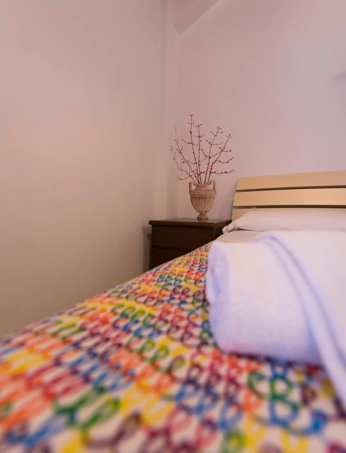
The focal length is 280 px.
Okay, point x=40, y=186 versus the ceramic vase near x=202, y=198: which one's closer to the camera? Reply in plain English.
Comparing how far point x=40, y=186 and the ceramic vase near x=202, y=198 are from the camera, the nearer is point x=40, y=186.
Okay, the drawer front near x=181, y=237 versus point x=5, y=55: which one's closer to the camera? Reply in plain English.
Comparing how far the drawer front near x=181, y=237 and point x=5, y=55 are from the camera, the nearer is point x=5, y=55.
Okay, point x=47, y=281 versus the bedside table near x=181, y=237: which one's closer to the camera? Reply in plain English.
Comparing how far point x=47, y=281 and the bedside table near x=181, y=237 are from the camera, the nearer is point x=47, y=281.
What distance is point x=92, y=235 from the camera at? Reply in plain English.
From the viewpoint of this photo, point x=92, y=235 is 147.7 cm away.
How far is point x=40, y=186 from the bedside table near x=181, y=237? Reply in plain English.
The distance from point x=40, y=186 to the bedside table near x=181, y=237 is 81.2 cm.
